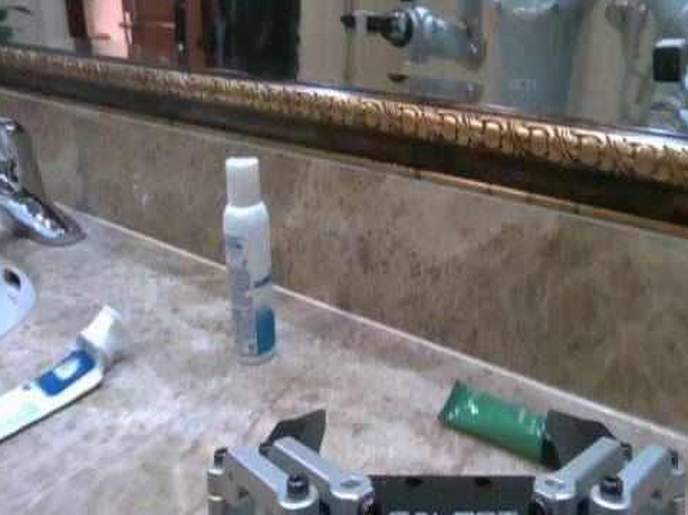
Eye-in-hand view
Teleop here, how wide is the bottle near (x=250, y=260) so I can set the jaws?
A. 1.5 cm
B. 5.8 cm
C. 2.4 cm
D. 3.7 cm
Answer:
D
